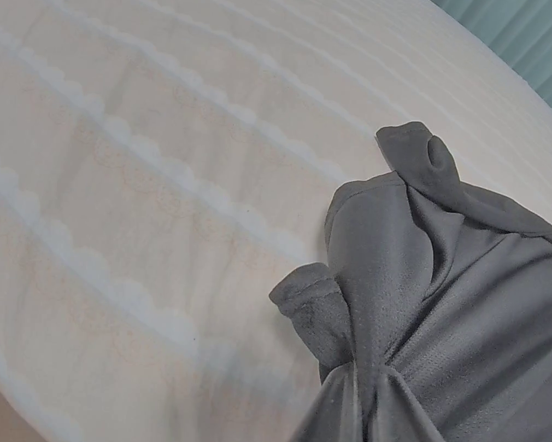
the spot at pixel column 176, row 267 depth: 15.7 cm.
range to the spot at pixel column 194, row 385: 13.0 cm.
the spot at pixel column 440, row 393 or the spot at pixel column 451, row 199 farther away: The spot at pixel column 451, row 199.
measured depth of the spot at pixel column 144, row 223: 16.5 cm.
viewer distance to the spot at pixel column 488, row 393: 13.3 cm.
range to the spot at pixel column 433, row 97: 34.3 cm.
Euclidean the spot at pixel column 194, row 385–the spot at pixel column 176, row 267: 6.1 cm.
